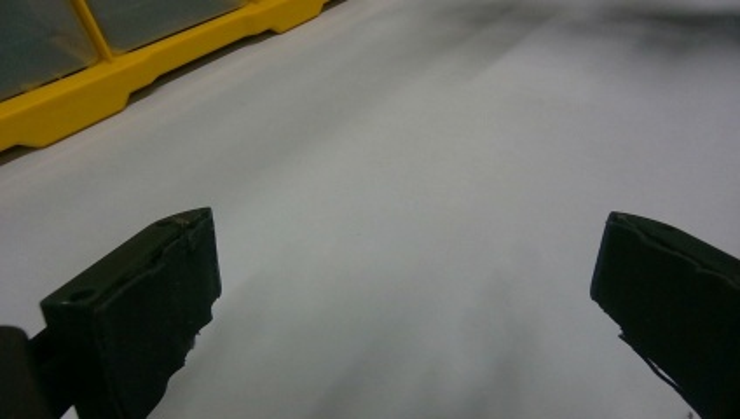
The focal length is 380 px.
A string stretched from the spot at pixel (201,131) to the spot at pixel (369,400) would measure 18.0 centimeters.
The spot at pixel (192,84) sits 26.1 centimeters from the camera.
In camera coordinates, the spot at pixel (596,164) has a depth of 21.1 centimeters.
Between the spot at pixel (681,39) and the spot at pixel (533,166), the one lying at greater depth is the spot at pixel (681,39).
The Euclidean distance from the spot at pixel (596,164) to the spot at pixel (192,84) measures 26.2 centimeters.
Checking the spot at pixel (229,236) against the spot at pixel (201,131), the one with less depth is the spot at pixel (229,236).
The spot at pixel (369,400) has a depth from the camera of 12.7 centimeters.
